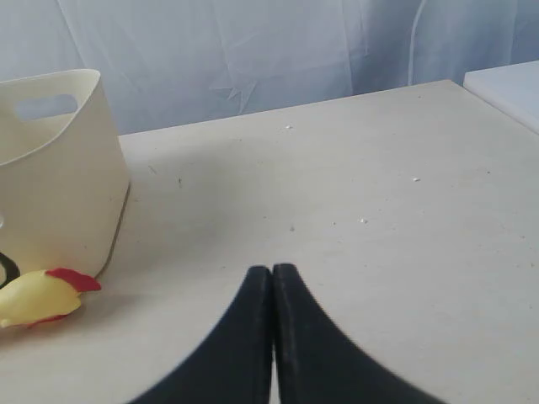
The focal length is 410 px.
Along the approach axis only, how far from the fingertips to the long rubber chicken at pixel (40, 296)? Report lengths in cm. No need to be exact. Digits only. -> 19
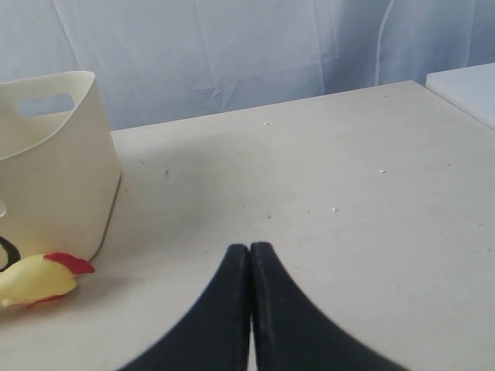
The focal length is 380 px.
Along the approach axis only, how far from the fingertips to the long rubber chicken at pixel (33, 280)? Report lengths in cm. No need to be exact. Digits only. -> 18
